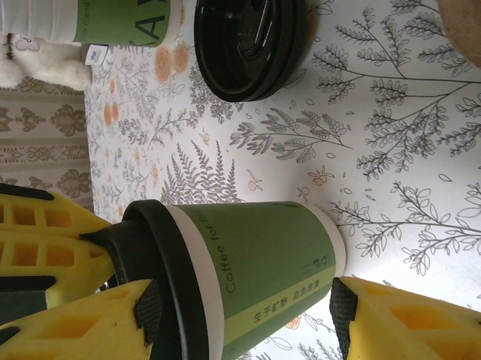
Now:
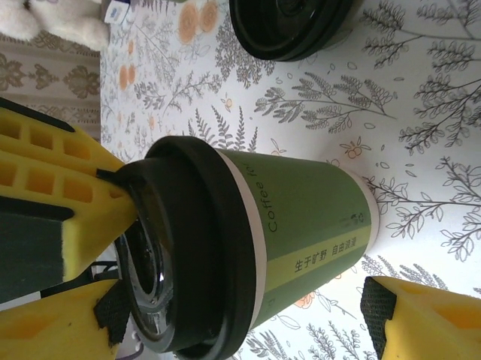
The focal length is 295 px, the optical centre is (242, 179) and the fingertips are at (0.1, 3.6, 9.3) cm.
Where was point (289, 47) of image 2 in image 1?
[252, 90]
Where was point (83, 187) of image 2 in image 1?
[65, 252]
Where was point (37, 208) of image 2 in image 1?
[23, 281]
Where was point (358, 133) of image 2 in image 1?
[321, 163]
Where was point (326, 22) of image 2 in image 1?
[280, 67]
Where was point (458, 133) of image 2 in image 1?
[404, 160]
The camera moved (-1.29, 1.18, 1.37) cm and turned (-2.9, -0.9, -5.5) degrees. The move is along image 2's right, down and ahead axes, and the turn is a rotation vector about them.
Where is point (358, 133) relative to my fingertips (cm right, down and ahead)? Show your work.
Same point in image 1: (321, 163)
Lens distortion: small
Without the rotation = (321, 163) rotated by (2.9, 0.9, 5.5) degrees = (328, 156)
Parallax in x = 328 - 358 = -30 px
Pixels from centre = 328 - 242 = 86 px
Depth = (focal length × move right - pixels from centre × move ahead) / parallax = (295 × (-1.29) - 86 × 1.37) / (-30) = (-380.55 - 117.82) / (-30) = -498.37 / (-30) = 16.6 cm
Right of the camera = (x - centre x) × depth / focal length = (358 - 242) × 16.6 / 295 = 6.5 cm
Down from the camera = (y - centre y) × depth / focal length = (133 - 179) × 16.6 / 295 = -2.6 cm
Offset = (right, down, depth) - fingertips = (6.5, -2.6, 16.6) - (0.1, 3.6, 9.3) = (6.4, -6.2, 7.3) cm
Between the fingers? no
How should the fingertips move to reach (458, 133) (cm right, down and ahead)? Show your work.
Same point in image 1: (404, 160)
Lens distortion: small
Without the rotation = (404, 160) rotated by (2.9, 0.9, 5.5) degrees = (412, 161)
Parallax in x = 412 - 458 = -46 px
Pixels from centre = 412 - 242 = 170 px
Depth = (focal length × move right - pixels from centre × move ahead) / parallax = (295 × (-1.29) - 170 × 1.37) / (-46) = (-380.55 - 232.9) / (-46) = -613.45 / (-46) = 13.3 cm
Right of the camera ≈ 9.9 cm
Down from the camera ≈ -2.1 cm
Offset = (right, down, depth) - fingertips = (9.9, -2.1, 13.3) - (0.1, 3.6, 9.3) = (9.8, -5.7, 4.0) cm
Between the fingers? no
